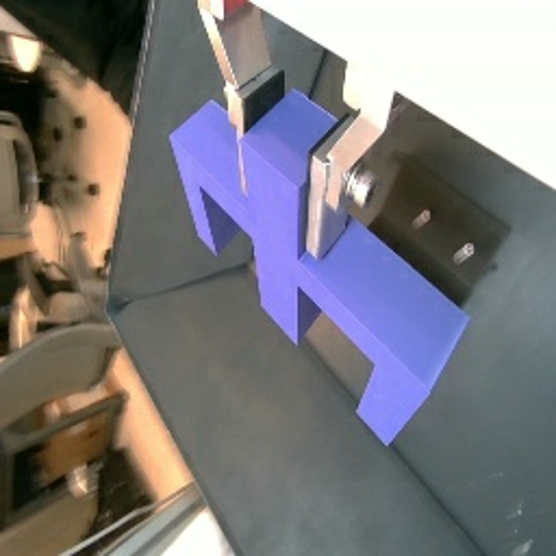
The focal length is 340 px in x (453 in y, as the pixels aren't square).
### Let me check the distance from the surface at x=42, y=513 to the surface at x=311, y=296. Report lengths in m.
2.691

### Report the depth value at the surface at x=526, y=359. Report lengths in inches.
13.0

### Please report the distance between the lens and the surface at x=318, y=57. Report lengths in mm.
426

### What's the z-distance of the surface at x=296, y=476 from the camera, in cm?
42.5

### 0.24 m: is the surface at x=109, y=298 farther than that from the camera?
yes

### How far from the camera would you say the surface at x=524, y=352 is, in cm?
33.2

